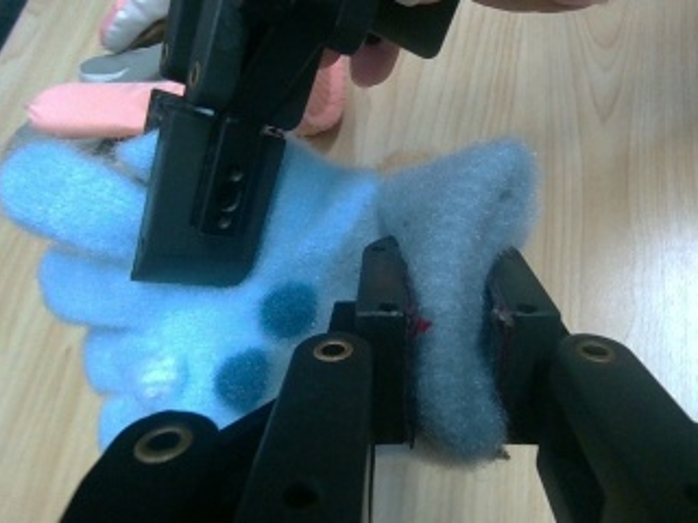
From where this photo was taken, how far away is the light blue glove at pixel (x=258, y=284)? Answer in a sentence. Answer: The photo places the light blue glove at pixel (x=258, y=284) at a depth of 11.1 cm.
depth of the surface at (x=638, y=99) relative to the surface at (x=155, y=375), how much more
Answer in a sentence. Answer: The additional distance from the camera to the surface at (x=638, y=99), beyond the surface at (x=155, y=375), is 11.1 cm.
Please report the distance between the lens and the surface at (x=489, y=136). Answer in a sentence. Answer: Along the camera's viewing axis, the surface at (x=489, y=136) is 24.3 cm out.
